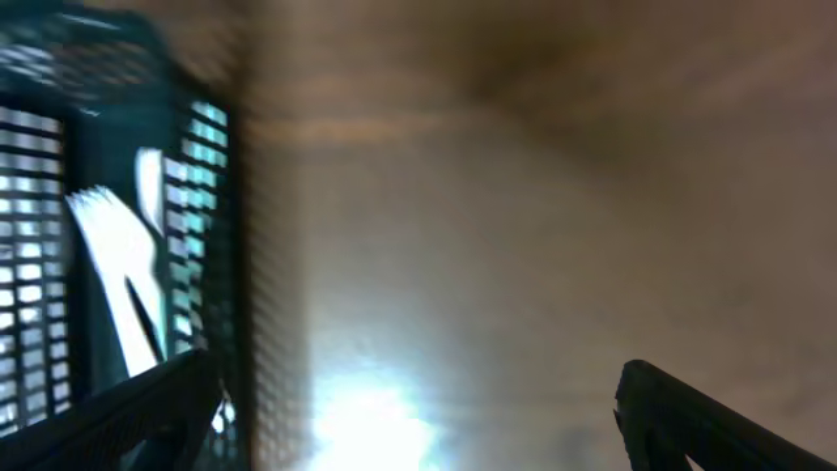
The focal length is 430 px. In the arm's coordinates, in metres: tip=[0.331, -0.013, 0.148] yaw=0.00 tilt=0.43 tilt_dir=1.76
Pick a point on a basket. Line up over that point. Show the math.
Basket: pixel (196, 183)
Spot straight below the gripper: (438, 291)
Offset right in the picture ≈ -0.143 m
Offset up in the picture ≈ 0.063 m
Picture right, in the arm's axes = (cos(yaw), sin(yaw)) = (cos(0.00), sin(0.00)) = (1.000, 0.000)
Picture up, in the arm's axes = (-sin(yaw), cos(yaw)) = (0.000, 1.000)
Move = offset right × picture right + offset up × picture up = -0.143 × (1.000, 0.000) + 0.063 × (0.000, 1.000) = (-0.143, 0.063) m
Target = tip + move = (0.331, -0.013) + (-0.143, 0.063) = (0.188, 0.050) m
Distance to move = √((-0.143)² + 0.063²) = 0.156 m
Lined up before moving (within 0.02 m)? 0.156 ≥ 0.02, so no
